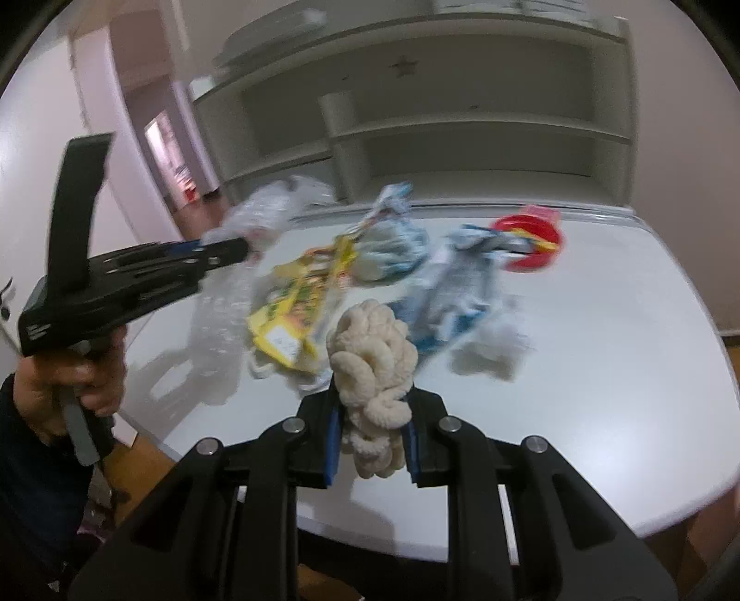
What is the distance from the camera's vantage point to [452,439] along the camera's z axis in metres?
0.073

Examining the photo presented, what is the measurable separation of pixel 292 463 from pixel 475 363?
0.168 m

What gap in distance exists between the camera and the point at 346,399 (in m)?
0.092

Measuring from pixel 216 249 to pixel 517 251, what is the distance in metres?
0.230

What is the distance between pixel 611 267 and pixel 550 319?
5.00 inches

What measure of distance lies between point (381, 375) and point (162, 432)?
0.854ft

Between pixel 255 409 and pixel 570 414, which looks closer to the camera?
pixel 570 414

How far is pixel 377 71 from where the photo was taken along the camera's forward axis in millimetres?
395

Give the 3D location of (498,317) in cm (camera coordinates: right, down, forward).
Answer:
(8.7, 1.0, 18.3)

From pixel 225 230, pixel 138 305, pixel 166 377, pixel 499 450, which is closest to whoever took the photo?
pixel 499 450

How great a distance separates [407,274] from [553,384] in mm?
179

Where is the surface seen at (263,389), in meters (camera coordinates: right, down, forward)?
(-0.093, 0.074, 0.225)

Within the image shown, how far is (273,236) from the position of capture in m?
0.205

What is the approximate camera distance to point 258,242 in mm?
201

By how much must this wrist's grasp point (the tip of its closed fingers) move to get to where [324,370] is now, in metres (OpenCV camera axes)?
(-0.039, 0.017, 0.092)

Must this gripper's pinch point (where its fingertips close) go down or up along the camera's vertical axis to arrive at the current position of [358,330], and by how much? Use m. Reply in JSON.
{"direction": "up", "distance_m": 0.027}

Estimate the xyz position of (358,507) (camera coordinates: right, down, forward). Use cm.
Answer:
(-0.8, 12.6, 14.2)

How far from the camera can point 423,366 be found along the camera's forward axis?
0.691 ft

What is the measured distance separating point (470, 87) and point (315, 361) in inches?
20.11

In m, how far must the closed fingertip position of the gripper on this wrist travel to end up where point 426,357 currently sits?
0.096

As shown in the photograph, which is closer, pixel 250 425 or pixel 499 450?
pixel 499 450

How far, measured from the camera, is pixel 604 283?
0.721ft

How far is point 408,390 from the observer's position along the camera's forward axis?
0.315 ft

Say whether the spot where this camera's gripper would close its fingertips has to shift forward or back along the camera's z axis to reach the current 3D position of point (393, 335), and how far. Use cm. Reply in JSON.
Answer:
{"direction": "back", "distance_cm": 2.9}

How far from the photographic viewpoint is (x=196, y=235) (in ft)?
9.249

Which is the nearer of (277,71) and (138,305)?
(138,305)

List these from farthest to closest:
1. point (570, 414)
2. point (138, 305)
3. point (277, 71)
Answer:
point (277, 71) > point (570, 414) > point (138, 305)
